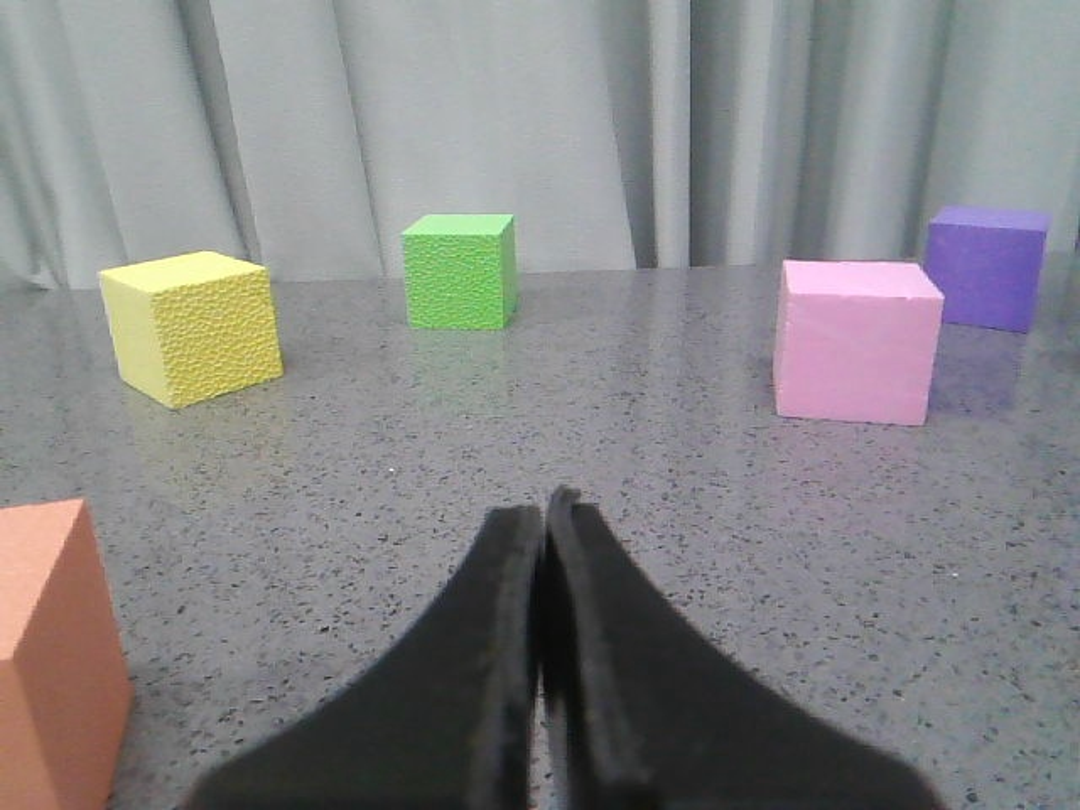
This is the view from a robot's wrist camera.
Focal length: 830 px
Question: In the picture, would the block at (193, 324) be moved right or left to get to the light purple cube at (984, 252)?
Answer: Right.

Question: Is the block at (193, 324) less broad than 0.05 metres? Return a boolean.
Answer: False

